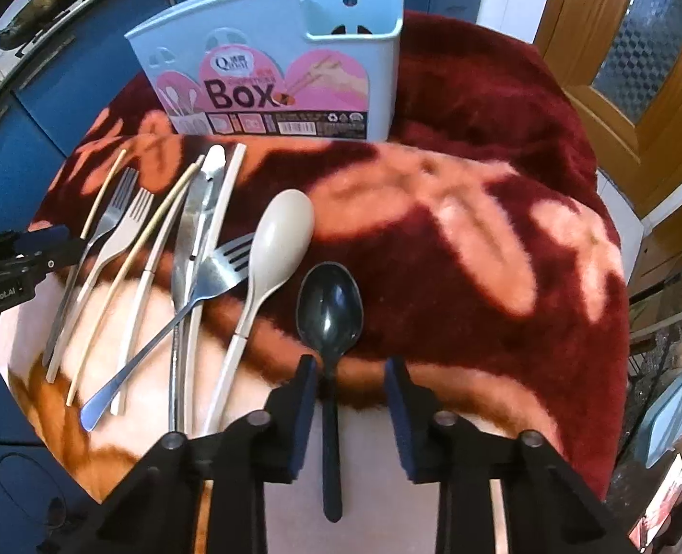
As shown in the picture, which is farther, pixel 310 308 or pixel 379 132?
pixel 379 132

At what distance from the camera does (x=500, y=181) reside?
15.5 cm

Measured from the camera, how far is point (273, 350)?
0.13 meters

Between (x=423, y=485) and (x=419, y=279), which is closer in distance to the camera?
(x=423, y=485)

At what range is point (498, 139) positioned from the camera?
18.9 cm

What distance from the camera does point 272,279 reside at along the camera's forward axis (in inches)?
5.25

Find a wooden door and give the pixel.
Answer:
[637, 52]

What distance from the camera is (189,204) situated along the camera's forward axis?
0.522 ft

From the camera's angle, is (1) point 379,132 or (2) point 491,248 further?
(1) point 379,132

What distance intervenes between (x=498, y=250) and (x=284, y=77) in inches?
6.18

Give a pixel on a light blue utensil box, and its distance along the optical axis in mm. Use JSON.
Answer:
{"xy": [281, 61], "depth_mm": 133}

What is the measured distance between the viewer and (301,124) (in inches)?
6.98

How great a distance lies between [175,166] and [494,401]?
0.813ft

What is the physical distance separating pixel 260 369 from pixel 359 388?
46 millimetres

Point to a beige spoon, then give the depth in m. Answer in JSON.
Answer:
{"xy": [277, 253], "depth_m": 0.132}

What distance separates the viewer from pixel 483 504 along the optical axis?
0.145 ft

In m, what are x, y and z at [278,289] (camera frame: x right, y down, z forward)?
(-0.030, 0.006, 0.141)

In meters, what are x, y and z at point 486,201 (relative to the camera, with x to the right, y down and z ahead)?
(0.084, -0.045, 0.152)

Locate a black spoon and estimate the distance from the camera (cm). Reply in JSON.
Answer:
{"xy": [330, 311], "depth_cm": 12.3}

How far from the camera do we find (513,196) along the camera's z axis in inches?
5.93

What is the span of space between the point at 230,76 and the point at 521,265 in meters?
0.21
